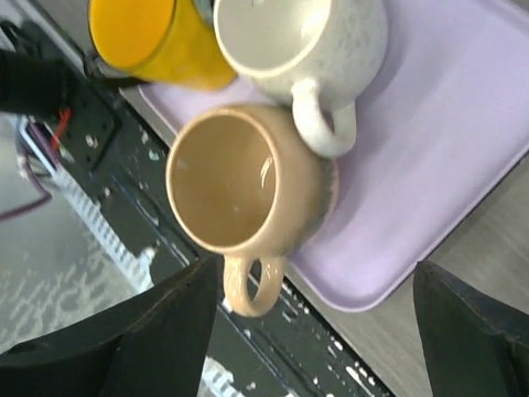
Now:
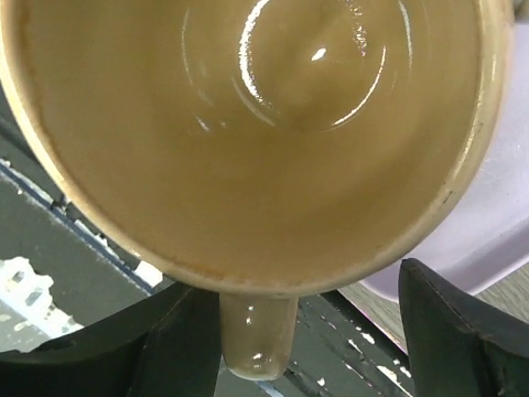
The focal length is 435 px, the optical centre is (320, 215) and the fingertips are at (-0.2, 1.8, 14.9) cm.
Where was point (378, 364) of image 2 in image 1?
[346, 366]
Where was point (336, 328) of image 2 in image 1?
[320, 338]
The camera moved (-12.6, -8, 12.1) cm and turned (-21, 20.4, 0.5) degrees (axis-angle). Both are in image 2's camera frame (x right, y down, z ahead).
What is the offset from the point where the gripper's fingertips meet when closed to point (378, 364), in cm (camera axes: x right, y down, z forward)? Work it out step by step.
Same point in image 1: (346, 366)
Lens distortion: small
Without the rotation = (346, 366) rotated by (21, -20.4, -0.5) degrees = (189, 202)
Disparity in x = 189 - 378 = -189 px
Pixels from centre = 189 - 320 = -131 px
Depth = (focal length · move right - pixels from centre · move ahead) / disparity = (435 · (-12.6) - (-131) · 12.1) / (-189) = (-5481 - (-1585.1)) / (-189) = -3895.9 / (-189) = 20.6 cm
Right of the camera = (x - centre x) · depth / focal length = (378 - 320) · 20.6 / 435 = 2.7 cm
Down from the camera = (y - centre y) · depth / focal length = (364 - 215) · 20.6 / 435 = 7.1 cm
From the fingertips = (right, down, depth) - fingertips = (2.7, 7.1, 20.6) - (-0.2, 1.8, 14.9) = (2.9, 5.3, 5.7) cm
Between the fingers? no
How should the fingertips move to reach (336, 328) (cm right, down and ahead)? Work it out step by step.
Same point in image 1: (320, 338)
Lens distortion: small
Without the rotation = (320, 338) rotated by (21, -20.4, -0.5) degrees = (160, 177)
Disparity in x = 160 - 336 = -176 px
Pixels from centre = 160 - 320 = -160 px
Depth = (focal length · move right - pixels from centre · move ahead) / disparity = (435 · (-12.6) - (-160) · 12.1) / (-176) = (-5481 - (-1936)) / (-176) = -3545 / (-176) = 20.1 cm
Right of the camera = (x - centre x) · depth / focal length = (336 - 320) · 20.1 / 435 = 0.7 cm
Down from the camera = (y - centre y) · depth / focal length = (328 - 215) · 20.1 / 435 = 5.2 cm
From the fingertips = (right, down, depth) - fingertips = (0.7, 5.2, 20.1) - (-0.2, 1.8, 14.9) = (0.9, 3.4, 5.2) cm
Between the fingers? no
